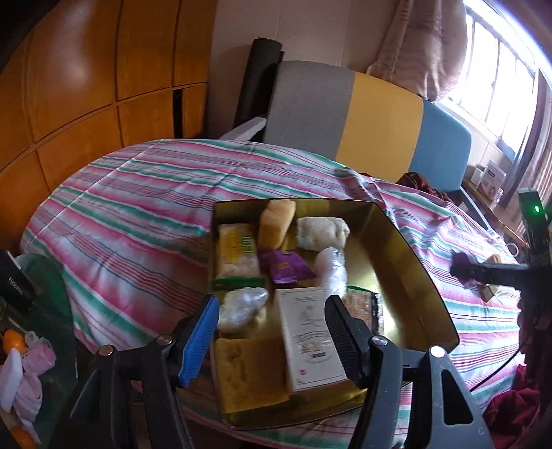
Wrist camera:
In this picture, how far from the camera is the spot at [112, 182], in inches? Roughly 15.4 in from the viewpoint.
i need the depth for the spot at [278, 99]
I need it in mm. Looks like 862 mm.
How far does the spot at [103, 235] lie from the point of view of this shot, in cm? The spot at [103, 235] sits about 27.7 cm away.
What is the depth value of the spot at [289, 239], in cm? Around 31.5 cm.
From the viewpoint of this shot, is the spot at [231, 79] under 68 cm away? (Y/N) N
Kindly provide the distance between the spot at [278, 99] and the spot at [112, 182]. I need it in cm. About 83.2 cm apart.
